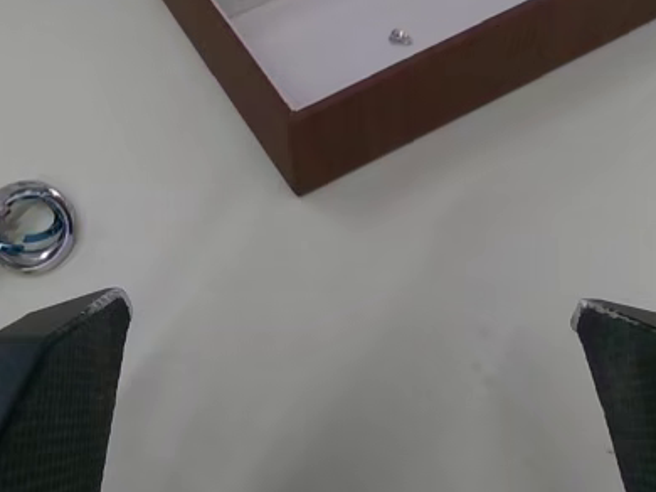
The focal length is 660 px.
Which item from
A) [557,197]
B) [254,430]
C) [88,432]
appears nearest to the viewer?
[88,432]

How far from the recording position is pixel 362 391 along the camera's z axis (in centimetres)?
13.4

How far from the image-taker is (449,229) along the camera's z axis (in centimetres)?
15.4

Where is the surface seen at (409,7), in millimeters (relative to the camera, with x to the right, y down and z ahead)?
(23, -67, 186)

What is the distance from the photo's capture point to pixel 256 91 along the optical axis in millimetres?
146

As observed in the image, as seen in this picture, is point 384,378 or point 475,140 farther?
point 475,140

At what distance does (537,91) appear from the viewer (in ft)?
0.57

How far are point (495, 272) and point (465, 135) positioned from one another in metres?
0.04

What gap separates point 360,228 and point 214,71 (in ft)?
0.20

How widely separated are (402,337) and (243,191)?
53mm

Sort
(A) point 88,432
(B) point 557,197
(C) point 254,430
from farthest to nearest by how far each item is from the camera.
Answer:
1. (B) point 557,197
2. (C) point 254,430
3. (A) point 88,432

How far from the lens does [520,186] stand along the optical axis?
0.523ft

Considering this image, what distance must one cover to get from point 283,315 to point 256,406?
0.069ft

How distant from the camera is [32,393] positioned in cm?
6.6

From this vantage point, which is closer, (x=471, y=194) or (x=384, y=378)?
(x=384, y=378)

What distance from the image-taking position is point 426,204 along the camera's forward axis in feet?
0.52

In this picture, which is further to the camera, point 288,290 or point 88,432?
point 288,290

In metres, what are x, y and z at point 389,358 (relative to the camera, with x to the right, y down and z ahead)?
(0.013, 0.023, 0.138)

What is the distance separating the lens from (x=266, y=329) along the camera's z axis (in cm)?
14.2

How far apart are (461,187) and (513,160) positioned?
0.051ft

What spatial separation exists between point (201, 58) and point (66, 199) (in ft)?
0.18

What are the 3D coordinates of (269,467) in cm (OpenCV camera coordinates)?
(-1.1, 4.3, 12.6)

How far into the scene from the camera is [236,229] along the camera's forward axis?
0.15m
